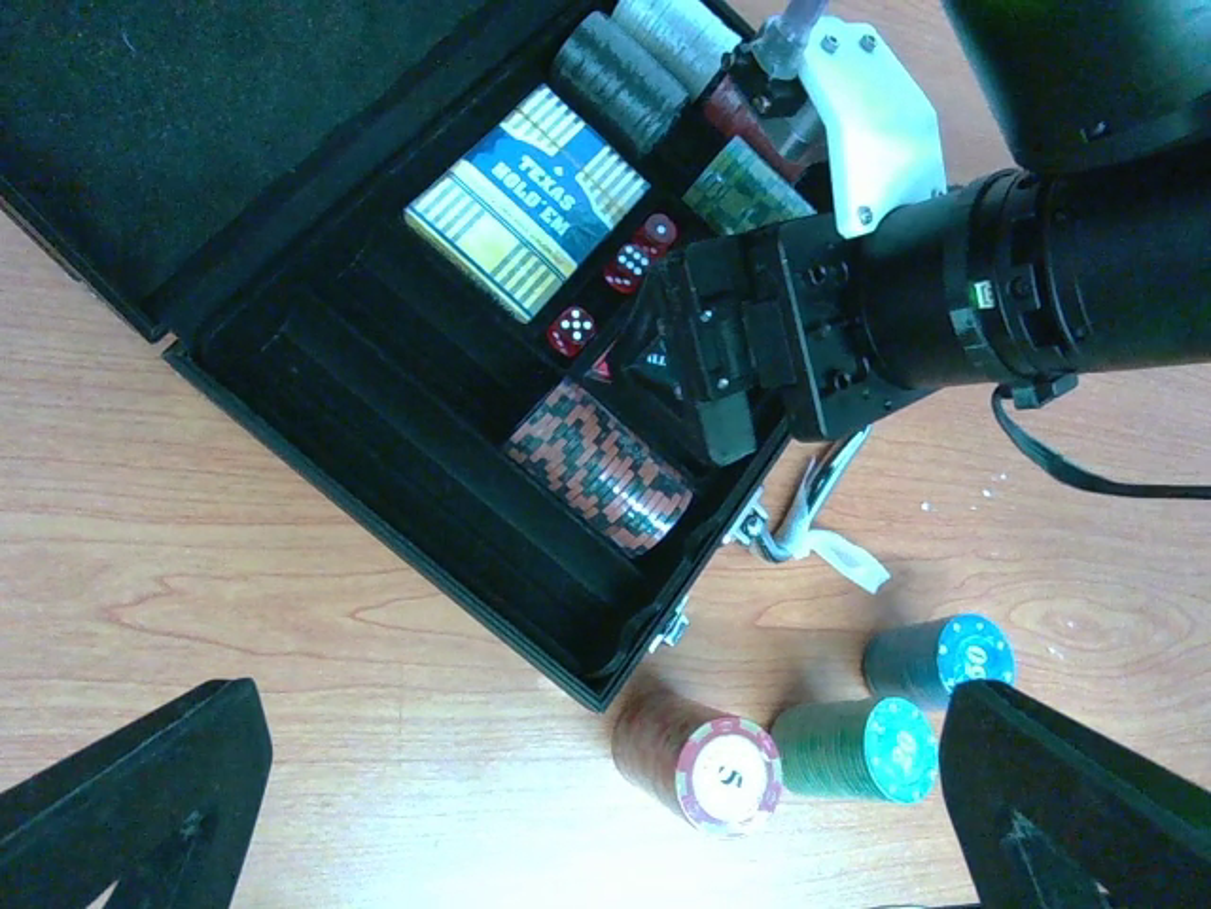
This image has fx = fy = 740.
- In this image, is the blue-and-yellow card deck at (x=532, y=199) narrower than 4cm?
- Nope.
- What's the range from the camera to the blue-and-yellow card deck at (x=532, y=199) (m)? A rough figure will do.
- 0.31m or so.
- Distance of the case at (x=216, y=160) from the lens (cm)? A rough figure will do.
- Roughly 24cm from the viewpoint.
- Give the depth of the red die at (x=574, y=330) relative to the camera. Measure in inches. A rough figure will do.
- About 12in from the camera.
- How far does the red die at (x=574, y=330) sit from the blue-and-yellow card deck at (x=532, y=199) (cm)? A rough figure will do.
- Roughly 6cm in a straight line.
